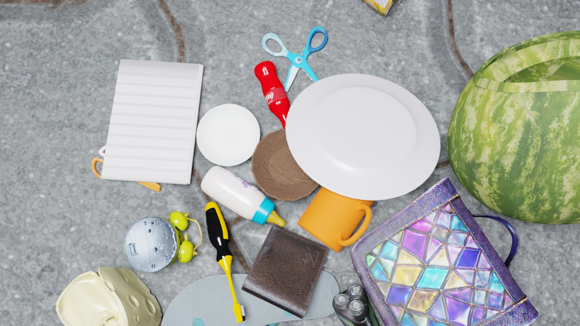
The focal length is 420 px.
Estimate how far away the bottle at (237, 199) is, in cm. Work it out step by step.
Opposite edges: (204, 175), (285, 224)
Physical span across the view ~ 14.8 cm
Apparent span = sqrt((285 - 204)**2 + (224 - 175)**2) = 95 px
Distance from the camera = focal length * physical span / apparent span = 420 * 14.8 / 95 = 65.4 cm
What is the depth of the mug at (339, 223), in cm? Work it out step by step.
Opposite edges: (372, 200), (337, 251)
Physical span across the view ~ 9.3 cm
Apparent span = sqrt((372 - 337)**2 + (251 - 200)**2) = 62 px
Distance from the camera = focal length * physical span / apparent span = 420 * 9.3 / 62 = 63.0 cm
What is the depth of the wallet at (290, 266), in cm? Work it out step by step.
Opposite edges: (303, 236), (272, 304)
Physical span across the view ~ 11.2 cm
Apparent span = sqrt((303 - 272)**2 + (304 - 236)**2) = 75 px
Distance from the camera = focal length * physical span / apparent span = 420 * 11.2 / 75 = 62.7 cm
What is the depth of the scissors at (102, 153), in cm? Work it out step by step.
Opposite edges: (99, 148), (159, 191)
Physical span across the view ~ 12.1 cm
Apparent span = sqrt((159 - 99)**2 + (191 - 148)**2) = 74 px
Distance from the camera = focal length * physical span / apparent span = 420 * 12.1 / 74 = 68.7 cm
